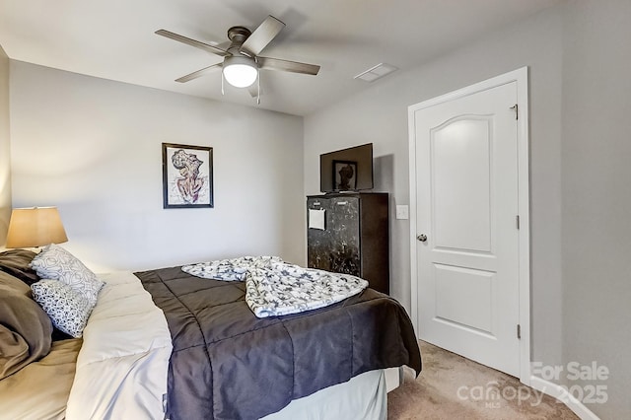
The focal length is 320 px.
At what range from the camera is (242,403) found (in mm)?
1224

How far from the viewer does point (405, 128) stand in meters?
2.94

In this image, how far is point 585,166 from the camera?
5.80 feet

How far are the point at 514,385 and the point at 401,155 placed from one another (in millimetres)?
1962

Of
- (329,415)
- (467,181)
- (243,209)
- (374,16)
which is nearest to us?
(329,415)

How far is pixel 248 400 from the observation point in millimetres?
1238

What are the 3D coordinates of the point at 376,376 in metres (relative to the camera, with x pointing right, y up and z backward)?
(0.33, -0.90, -1.71)

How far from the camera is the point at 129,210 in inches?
123

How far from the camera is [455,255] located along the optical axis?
99.8 inches

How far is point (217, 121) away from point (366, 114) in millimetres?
1694

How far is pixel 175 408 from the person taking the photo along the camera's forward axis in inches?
44.0

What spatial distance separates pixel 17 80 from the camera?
263 centimetres

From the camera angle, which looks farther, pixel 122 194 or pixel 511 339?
pixel 122 194

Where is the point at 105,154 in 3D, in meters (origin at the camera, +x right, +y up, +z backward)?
(-2.01, 0.53, -3.01)

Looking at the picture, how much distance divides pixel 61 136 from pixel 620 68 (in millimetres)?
3969

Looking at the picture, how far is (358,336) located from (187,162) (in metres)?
2.71

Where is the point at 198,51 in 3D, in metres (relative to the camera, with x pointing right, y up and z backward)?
(-0.92, 1.24, -2.48)

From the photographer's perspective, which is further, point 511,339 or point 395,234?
point 395,234

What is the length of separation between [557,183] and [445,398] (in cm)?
150

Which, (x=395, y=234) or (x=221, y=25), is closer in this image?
(x=221, y=25)

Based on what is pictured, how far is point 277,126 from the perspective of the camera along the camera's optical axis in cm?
410

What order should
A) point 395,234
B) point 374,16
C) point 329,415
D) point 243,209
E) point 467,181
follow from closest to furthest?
point 329,415 → point 374,16 → point 467,181 → point 395,234 → point 243,209

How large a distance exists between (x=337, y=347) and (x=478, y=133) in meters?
1.87
